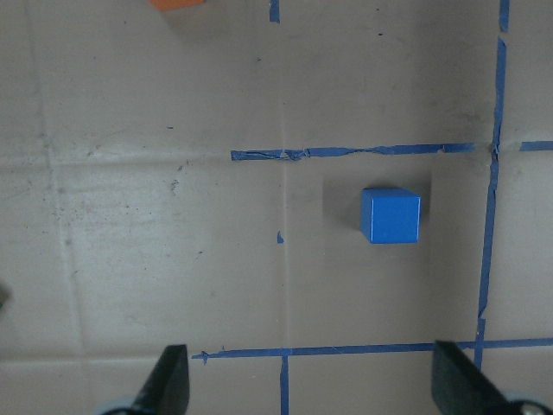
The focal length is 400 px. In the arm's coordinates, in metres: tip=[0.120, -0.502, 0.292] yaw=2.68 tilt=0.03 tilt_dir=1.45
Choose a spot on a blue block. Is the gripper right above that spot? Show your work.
Blue block: pixel (390, 211)
Going straight down, the gripper lands at: (286, 222)
Gap right in the picture ≈ 0.102 m
Gap up in the picture ≈ 0.019 m
Picture right, in the arm's axes = (cos(yaw), sin(yaw)) = (cos(2.68), sin(2.68)) = (-0.895, 0.445)
Picture up, in the arm's axes = (-sin(yaw), cos(yaw)) = (-0.445, -0.895)
Move = gap right × picture right + gap up × picture up = 0.102 × (-0.895, 0.445) + 0.019 × (-0.445, -0.895) = (-0.100, 0.028) m
Goal = tip + move = (0.120, -0.502) + (-0.100, 0.028) = (0.020, -0.474) m
Distance to move = √((-0.100)² + 0.028²) = 0.104 m
Lined up (within 0.02 m)? 0.104 ≥ 0.02, so no
